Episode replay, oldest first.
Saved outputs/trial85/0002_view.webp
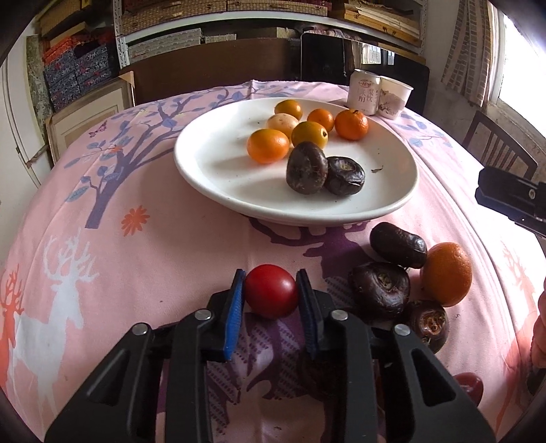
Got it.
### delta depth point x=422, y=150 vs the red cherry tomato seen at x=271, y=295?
15.8 cm.

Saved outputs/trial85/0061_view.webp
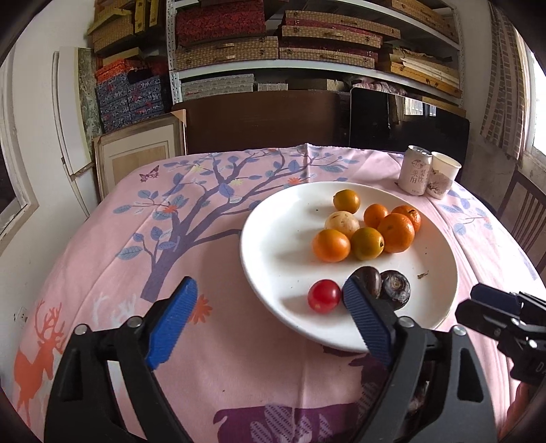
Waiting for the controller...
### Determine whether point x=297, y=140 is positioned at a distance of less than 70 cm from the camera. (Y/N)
N.

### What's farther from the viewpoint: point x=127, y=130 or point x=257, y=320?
Point x=127, y=130.

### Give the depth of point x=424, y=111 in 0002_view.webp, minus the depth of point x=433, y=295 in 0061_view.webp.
85.5 cm.

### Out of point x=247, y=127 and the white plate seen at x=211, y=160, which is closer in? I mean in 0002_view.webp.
The white plate seen at x=211, y=160.

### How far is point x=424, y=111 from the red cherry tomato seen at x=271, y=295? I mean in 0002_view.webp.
164.0 cm.

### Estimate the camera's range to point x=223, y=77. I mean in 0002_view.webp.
84.3 cm.

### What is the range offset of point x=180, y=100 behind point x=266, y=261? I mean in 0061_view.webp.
70.9 cm.

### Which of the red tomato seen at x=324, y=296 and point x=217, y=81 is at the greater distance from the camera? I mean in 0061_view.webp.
Point x=217, y=81.

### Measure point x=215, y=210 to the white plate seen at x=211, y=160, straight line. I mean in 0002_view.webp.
6.6 cm.

